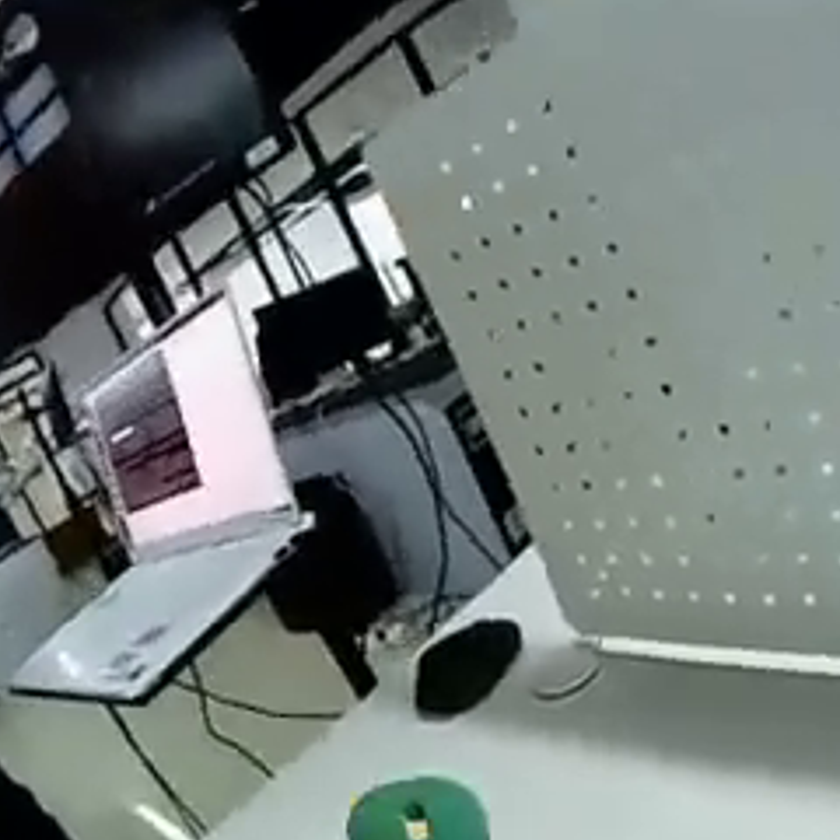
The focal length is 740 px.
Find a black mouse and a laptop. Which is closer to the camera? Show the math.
Black mouse: pixel (460, 666), depth ~ 55.4 cm
Laptop: pixel (211, 519), depth ~ 78.5 cm
Compare the depths: 55.4 < 78.5
Closer: black mouse
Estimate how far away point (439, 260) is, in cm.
42.8
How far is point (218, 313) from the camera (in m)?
0.688
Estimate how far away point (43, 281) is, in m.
0.640
